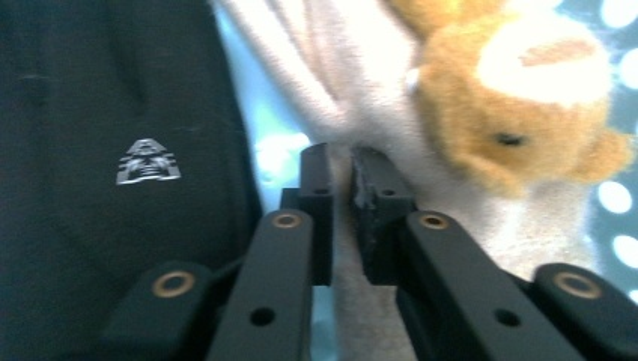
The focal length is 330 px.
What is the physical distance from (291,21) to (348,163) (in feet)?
0.154

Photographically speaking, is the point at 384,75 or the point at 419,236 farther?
the point at 384,75

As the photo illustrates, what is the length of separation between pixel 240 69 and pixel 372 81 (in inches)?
2.19

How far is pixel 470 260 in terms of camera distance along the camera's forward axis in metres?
0.063

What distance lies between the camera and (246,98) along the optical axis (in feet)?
0.405

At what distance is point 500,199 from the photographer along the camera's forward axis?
90mm

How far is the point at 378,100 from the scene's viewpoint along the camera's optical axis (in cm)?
9.4

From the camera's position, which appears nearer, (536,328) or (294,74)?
(536,328)

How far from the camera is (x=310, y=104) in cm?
10.1

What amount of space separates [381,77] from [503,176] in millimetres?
43

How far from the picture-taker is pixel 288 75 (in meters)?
0.100

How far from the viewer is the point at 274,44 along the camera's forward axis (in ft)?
0.326

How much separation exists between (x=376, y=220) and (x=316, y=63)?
0.172 ft

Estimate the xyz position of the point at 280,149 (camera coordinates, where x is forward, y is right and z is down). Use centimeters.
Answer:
(12.3, -1.4, -1.2)

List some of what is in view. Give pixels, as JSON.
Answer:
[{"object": "black garment", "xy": [113, 151]}, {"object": "plush toy", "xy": [519, 97]}]

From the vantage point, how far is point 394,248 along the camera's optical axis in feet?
0.268

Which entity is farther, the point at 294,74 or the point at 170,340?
the point at 294,74

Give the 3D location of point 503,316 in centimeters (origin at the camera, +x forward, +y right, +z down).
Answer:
(5.2, 2.9, 2.2)
